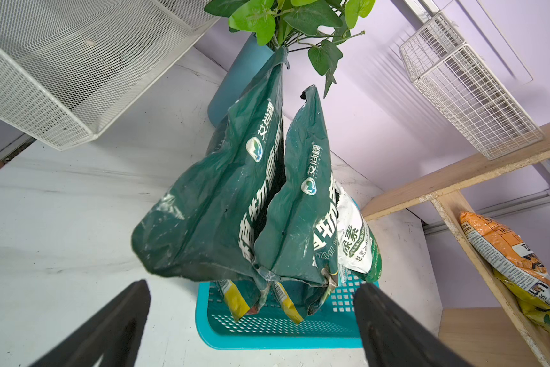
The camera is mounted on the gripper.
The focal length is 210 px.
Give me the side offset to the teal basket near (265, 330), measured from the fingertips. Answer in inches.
0.5 inches to the right
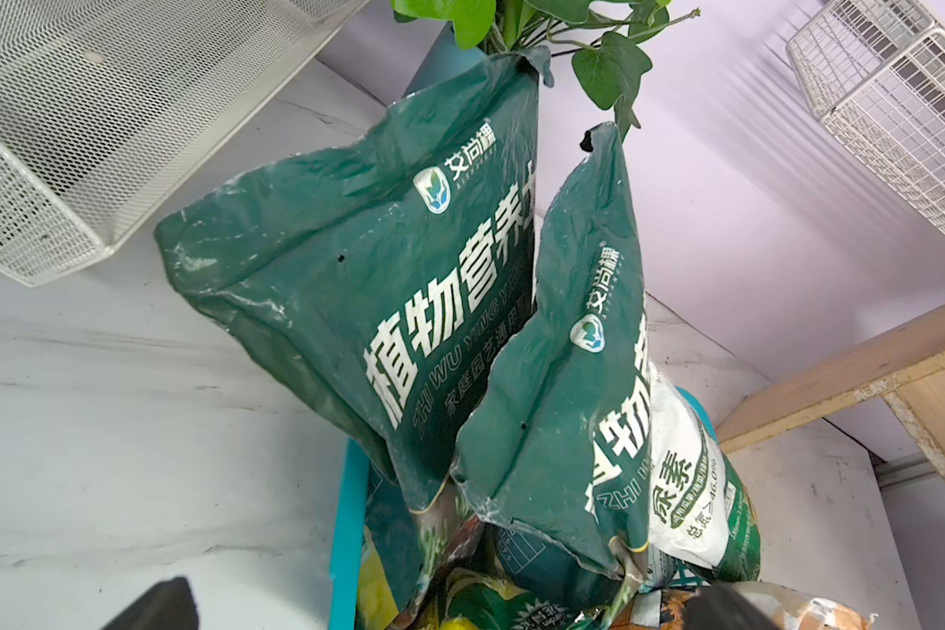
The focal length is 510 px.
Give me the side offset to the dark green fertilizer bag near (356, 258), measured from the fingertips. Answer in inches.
1.3 inches to the left
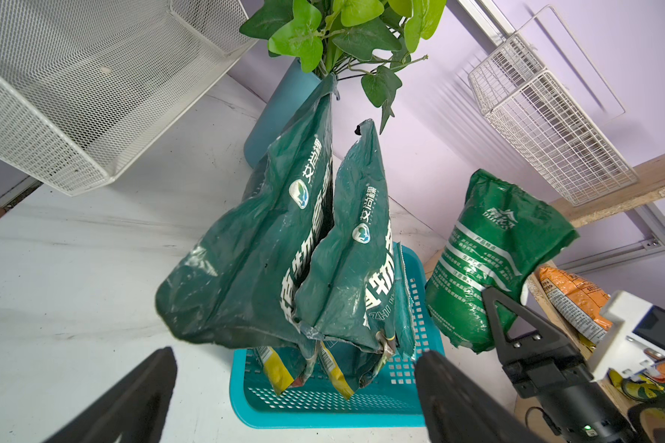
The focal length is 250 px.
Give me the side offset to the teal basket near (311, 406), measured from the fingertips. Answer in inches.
0.5 inches to the right
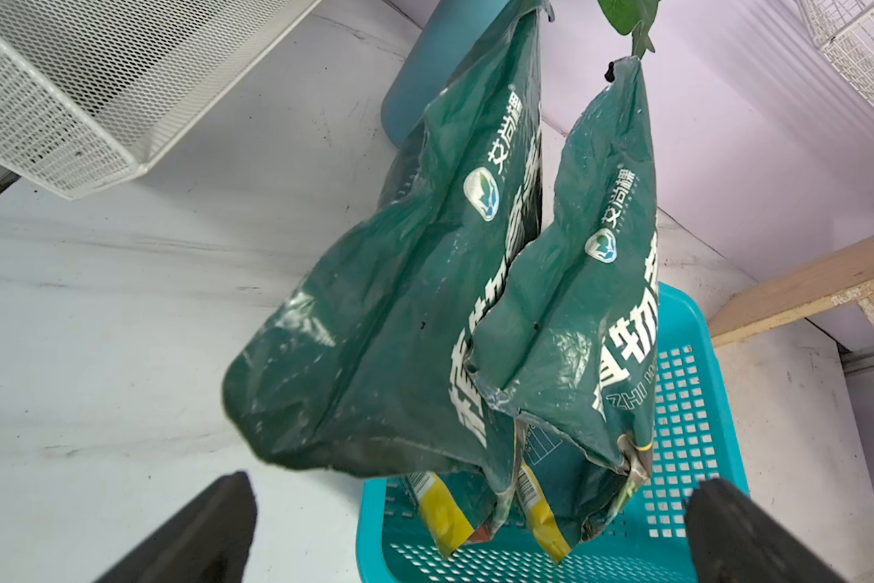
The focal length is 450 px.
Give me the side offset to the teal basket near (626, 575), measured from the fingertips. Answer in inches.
4.3 inches to the right
